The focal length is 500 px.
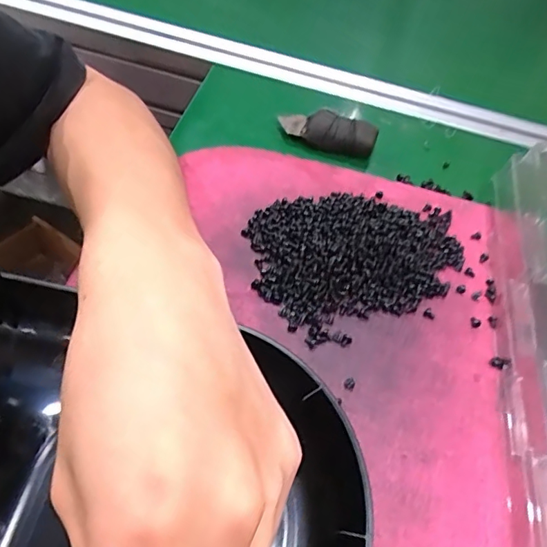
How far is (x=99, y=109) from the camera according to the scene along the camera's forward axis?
0.289 m

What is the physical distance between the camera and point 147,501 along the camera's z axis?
12.1cm

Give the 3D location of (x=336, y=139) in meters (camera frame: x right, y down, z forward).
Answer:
(0.046, -0.099, 0.370)

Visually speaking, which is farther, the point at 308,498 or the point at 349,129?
the point at 349,129

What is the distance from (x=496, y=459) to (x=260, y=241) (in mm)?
168

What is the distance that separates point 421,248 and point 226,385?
19.2 centimetres

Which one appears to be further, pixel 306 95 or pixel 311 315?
pixel 306 95

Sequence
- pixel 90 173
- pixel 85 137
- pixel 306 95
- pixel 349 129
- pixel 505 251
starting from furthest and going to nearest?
pixel 306 95, pixel 349 129, pixel 505 251, pixel 85 137, pixel 90 173

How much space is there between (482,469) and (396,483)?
45 mm

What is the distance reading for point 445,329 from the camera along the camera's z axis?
28.1 centimetres

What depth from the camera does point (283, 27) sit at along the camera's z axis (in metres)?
1.074

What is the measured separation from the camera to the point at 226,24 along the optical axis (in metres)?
0.602

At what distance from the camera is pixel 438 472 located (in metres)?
0.234

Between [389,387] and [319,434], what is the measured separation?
67mm

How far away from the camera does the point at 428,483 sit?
0.754ft

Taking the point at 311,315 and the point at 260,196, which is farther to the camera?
the point at 260,196

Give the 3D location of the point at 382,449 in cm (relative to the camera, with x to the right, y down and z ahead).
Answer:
(5.1, 8.3, 23.6)

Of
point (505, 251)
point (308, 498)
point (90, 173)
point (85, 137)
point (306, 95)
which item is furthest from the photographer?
point (306, 95)

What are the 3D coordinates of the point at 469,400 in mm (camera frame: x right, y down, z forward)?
(102, 66, 260)

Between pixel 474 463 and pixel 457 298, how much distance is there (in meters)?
0.096

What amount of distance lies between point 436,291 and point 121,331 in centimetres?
19.9

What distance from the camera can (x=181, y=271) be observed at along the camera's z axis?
17.7 centimetres

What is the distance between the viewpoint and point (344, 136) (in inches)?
14.44
